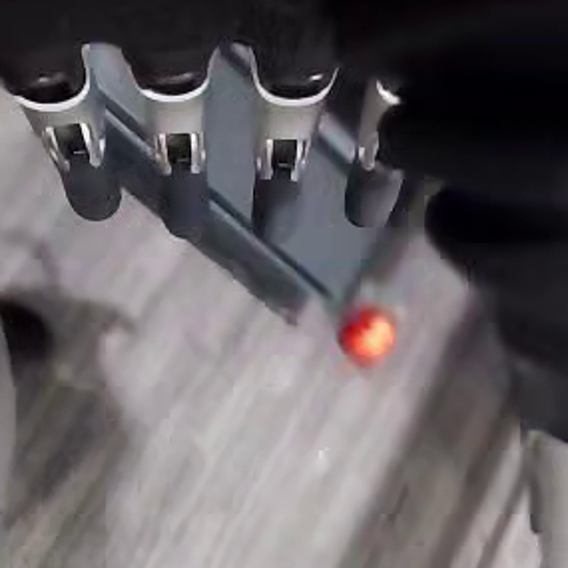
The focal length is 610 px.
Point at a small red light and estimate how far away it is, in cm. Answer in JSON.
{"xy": [367, 335], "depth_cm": 72.7}
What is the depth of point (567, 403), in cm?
7.9
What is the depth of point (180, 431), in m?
0.67
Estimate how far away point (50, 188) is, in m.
0.58
